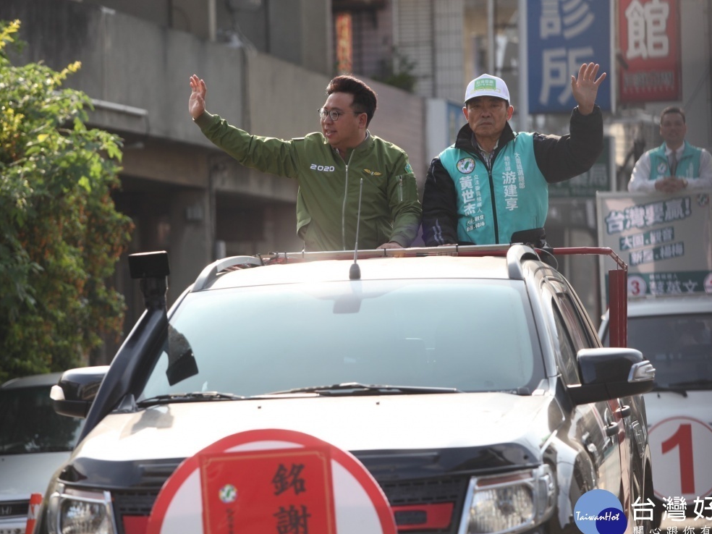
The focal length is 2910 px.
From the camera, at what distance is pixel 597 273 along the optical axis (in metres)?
29.7

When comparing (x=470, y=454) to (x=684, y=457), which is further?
(x=684, y=457)

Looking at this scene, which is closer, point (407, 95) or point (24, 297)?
point (24, 297)

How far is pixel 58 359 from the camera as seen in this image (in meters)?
27.2

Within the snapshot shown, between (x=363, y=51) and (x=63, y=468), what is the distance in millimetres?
57050

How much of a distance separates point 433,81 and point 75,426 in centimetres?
4940

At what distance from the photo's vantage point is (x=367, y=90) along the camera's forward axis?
50.1 feet

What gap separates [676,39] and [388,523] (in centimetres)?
3123

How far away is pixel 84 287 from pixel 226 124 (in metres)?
13.6

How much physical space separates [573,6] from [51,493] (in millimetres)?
32615

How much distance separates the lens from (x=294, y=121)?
151ft

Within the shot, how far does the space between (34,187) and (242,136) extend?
6.37 meters

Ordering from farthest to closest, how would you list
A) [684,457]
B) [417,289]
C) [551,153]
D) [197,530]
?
1. [684,457]
2. [551,153]
3. [417,289]
4. [197,530]

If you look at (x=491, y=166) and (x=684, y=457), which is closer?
(x=491, y=166)

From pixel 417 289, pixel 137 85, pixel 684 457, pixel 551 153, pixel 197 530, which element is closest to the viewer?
pixel 197 530

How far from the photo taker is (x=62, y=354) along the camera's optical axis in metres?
27.2

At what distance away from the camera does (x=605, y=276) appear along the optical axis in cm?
2714

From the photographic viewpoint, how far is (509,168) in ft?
47.8

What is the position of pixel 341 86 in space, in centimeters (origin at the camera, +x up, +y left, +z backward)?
(94, 7, -1506)

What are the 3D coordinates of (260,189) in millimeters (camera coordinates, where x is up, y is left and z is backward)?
(1250, 1529, -46690)

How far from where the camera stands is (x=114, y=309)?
29.5 metres

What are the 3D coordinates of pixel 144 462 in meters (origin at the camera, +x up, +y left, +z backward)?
(-0.58, 0.63, -8.66)

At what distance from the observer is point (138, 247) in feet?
147
